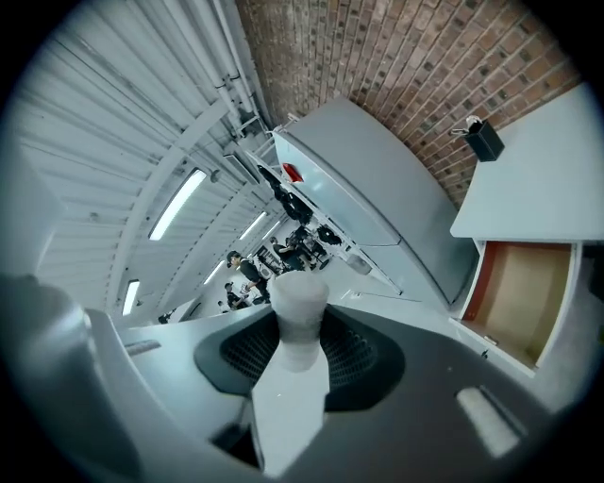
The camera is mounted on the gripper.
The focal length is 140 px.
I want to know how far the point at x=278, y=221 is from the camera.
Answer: 517.0 centimetres.
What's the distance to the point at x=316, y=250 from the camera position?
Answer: 509.3 centimetres.
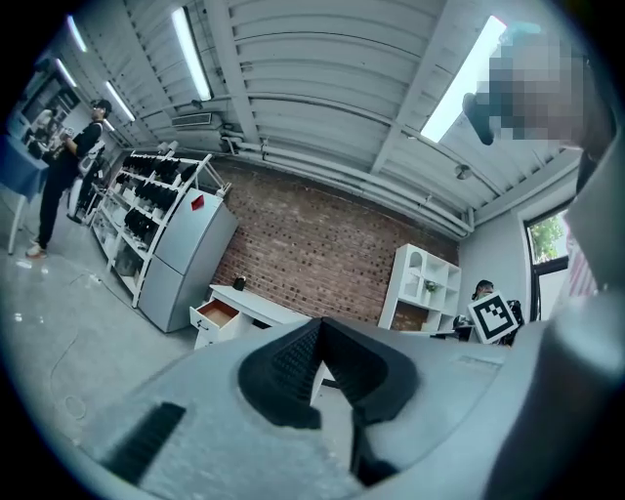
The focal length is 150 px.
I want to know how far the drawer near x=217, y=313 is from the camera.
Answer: 110.3 centimetres.
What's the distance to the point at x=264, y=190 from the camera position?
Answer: 205.7 centimetres.
